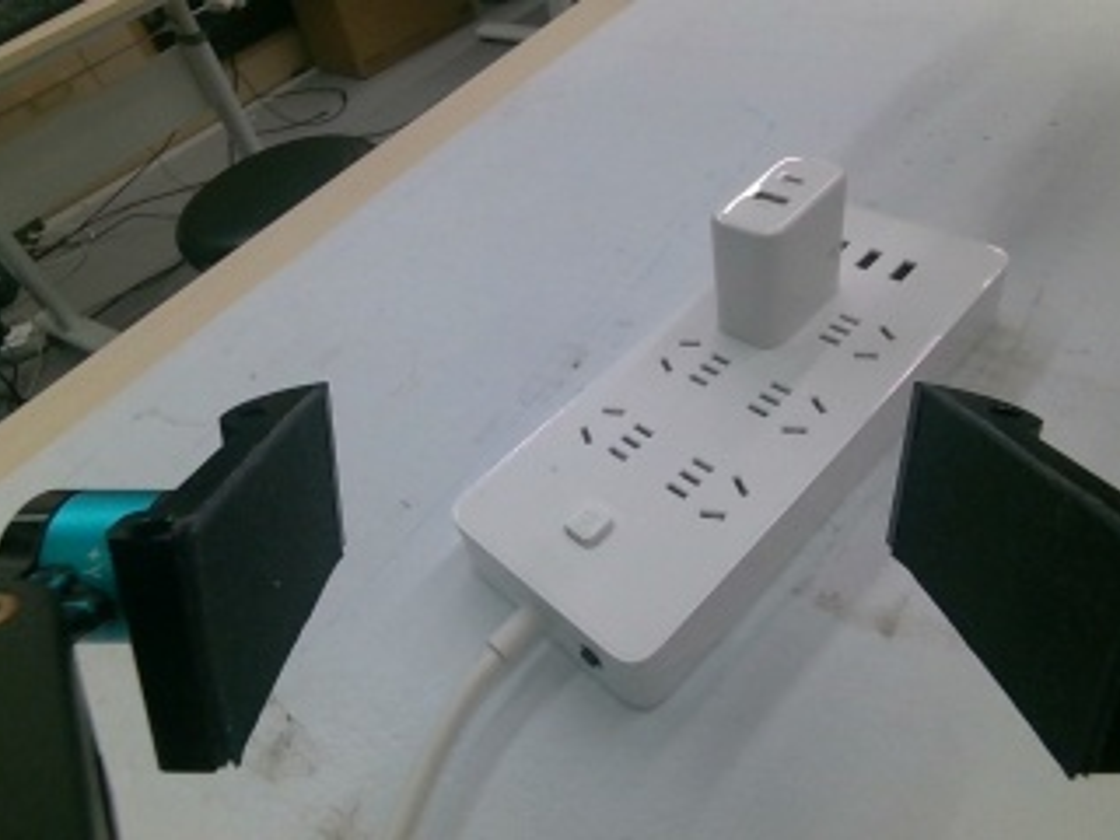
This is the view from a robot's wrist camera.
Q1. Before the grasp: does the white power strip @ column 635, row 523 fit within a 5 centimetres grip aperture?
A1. no

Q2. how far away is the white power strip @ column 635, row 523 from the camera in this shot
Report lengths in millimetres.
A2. 233

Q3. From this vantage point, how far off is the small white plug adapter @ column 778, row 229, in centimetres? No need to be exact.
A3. 24

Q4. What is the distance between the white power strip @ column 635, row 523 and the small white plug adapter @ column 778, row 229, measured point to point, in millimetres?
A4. 103

